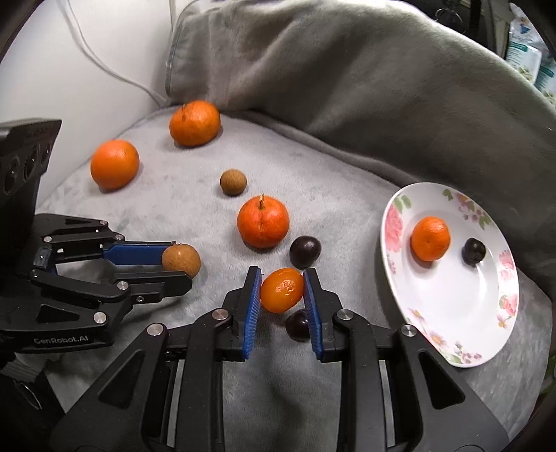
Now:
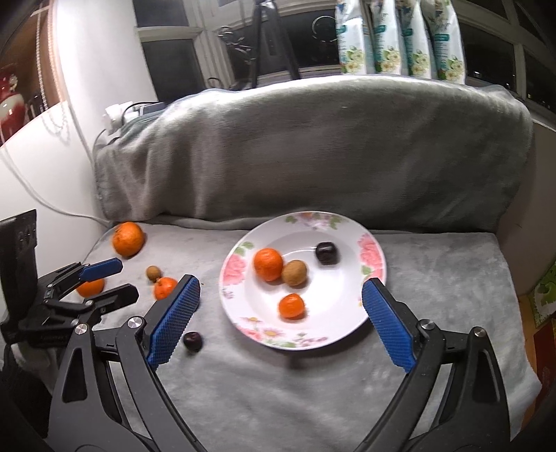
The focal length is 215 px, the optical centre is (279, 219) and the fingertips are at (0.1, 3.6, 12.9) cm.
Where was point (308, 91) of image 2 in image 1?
[531, 90]
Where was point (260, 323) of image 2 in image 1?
[424, 322]
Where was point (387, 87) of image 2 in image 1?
out of view
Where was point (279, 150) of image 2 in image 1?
[485, 118]
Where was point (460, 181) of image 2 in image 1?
out of view
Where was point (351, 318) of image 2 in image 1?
[494, 337]
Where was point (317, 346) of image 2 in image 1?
[476, 365]
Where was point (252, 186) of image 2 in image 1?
[427, 133]
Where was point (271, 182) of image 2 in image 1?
[451, 142]
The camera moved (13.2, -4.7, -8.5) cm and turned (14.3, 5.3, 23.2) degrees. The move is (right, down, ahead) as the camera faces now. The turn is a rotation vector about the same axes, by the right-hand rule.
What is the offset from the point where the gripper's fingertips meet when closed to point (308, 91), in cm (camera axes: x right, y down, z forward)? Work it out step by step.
In image 1: (531, 90)
Lens distortion: too large to triangulate
Estimated depth ≈ 19.2 cm
Right of the camera ≈ 3.0 cm
Down from the camera ≈ -13.3 cm
From the fingertips = (right, down, depth) − fingertips = (3.0, -13.3, 19.2) − (0.1, 3.6, 12.9) = (2.9, -16.9, 6.3) cm
Between the fingers? no
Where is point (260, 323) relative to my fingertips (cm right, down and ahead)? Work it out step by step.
In image 1: (424, 322)
Lens distortion: too large to triangulate
Estimated depth ≈ 18.8 cm
Right of the camera ≈ -1.8 cm
Down from the camera ≈ 10.0 cm
From the fingertips = (right, down, depth) − fingertips = (-1.8, 10.0, 18.8) − (0.1, 3.6, 12.9) = (-1.9, 6.4, 5.9) cm
Between the fingers? no
